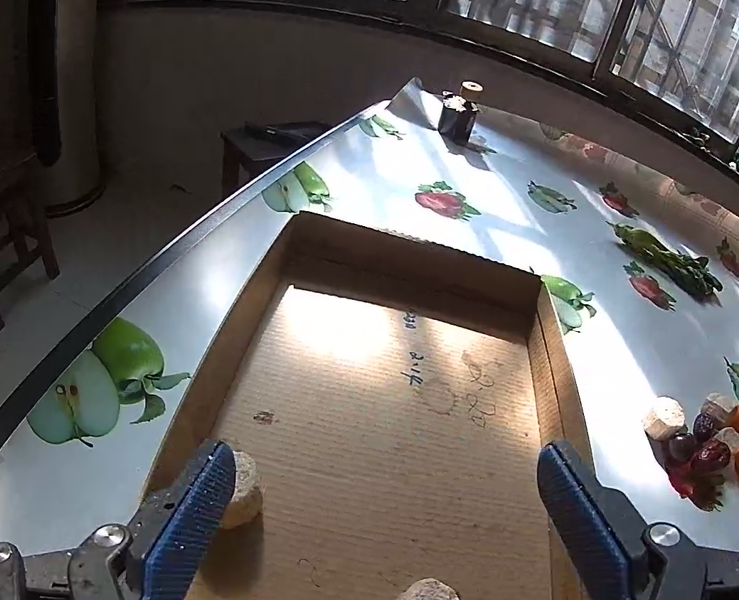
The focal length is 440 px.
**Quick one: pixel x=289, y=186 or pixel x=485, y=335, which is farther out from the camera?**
Pixel x=289, y=186

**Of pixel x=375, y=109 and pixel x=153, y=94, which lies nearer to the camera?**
Pixel x=375, y=109

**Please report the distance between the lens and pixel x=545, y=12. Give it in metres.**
1.126 metres

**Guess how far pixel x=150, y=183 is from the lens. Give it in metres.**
1.787 metres

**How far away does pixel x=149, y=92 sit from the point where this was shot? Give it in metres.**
1.502 metres

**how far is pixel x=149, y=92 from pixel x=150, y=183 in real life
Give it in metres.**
0.441 metres

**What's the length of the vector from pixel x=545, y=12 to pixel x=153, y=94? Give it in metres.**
1.512 metres

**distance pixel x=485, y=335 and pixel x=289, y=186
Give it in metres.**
0.218 metres

